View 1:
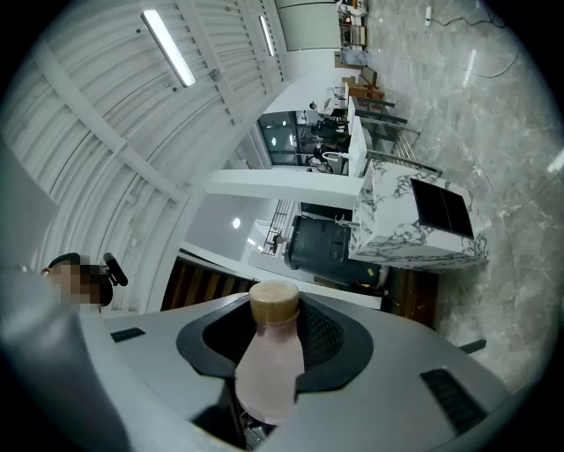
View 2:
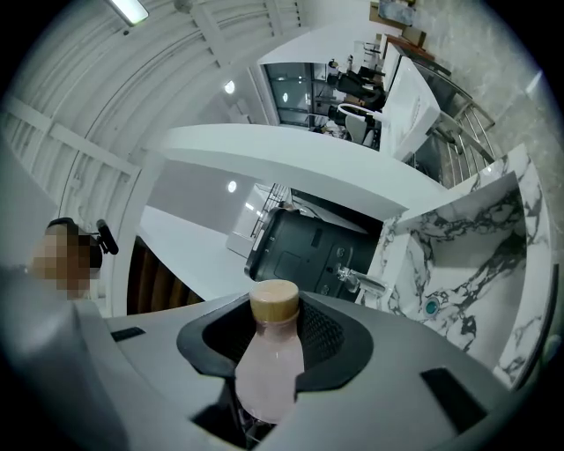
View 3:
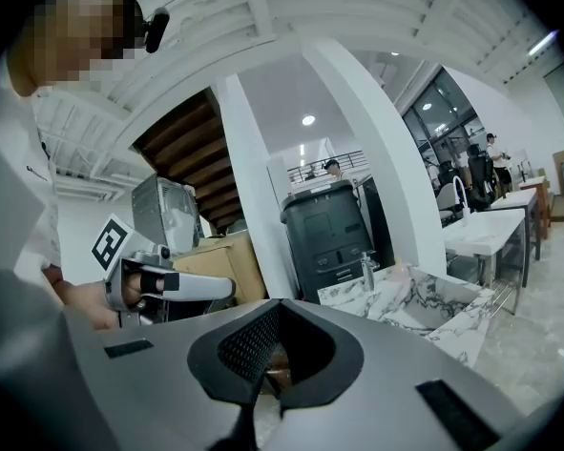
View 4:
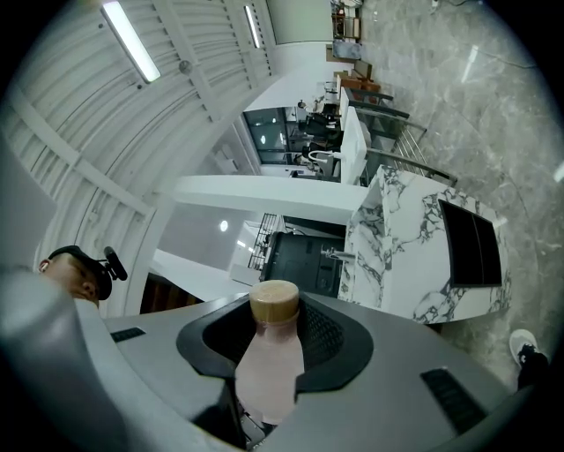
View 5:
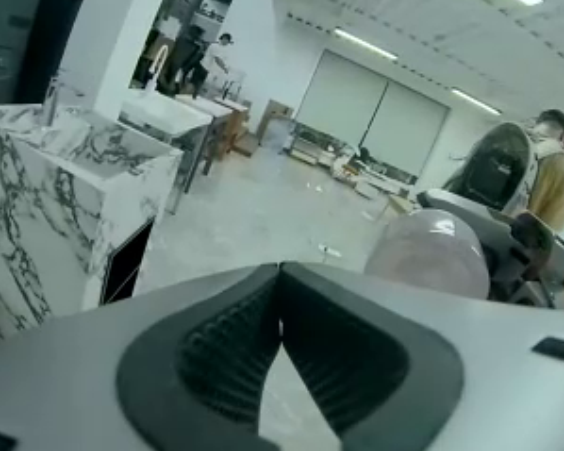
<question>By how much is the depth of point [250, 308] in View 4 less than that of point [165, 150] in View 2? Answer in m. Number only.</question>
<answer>0.8</answer>
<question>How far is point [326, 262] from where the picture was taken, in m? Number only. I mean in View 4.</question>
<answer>1.0</answer>
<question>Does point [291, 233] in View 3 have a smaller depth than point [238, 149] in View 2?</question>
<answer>No</answer>
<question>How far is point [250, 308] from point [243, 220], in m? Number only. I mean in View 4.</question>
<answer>5.7</answer>
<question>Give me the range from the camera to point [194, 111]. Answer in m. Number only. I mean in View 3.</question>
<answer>1.3</answer>
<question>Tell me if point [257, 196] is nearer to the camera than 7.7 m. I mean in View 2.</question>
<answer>Yes</answer>
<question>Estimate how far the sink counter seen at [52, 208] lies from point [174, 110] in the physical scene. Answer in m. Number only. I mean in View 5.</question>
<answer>1.2</answer>
